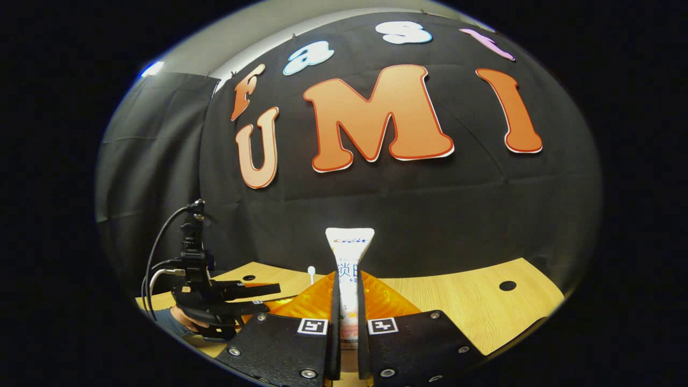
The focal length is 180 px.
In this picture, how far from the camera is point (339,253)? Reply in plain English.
Roughly 5.7 in.

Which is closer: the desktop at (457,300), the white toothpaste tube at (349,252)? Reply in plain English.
I'd say the white toothpaste tube.

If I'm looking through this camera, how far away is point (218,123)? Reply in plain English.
Point (218,123) sits about 26.1 in away.

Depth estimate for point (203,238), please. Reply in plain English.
I'd estimate 26.1 in.

